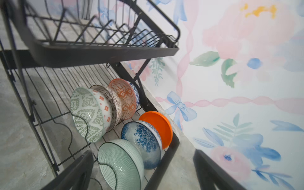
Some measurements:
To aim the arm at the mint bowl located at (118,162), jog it 2.4 inches to the left and 6.5 inches down.
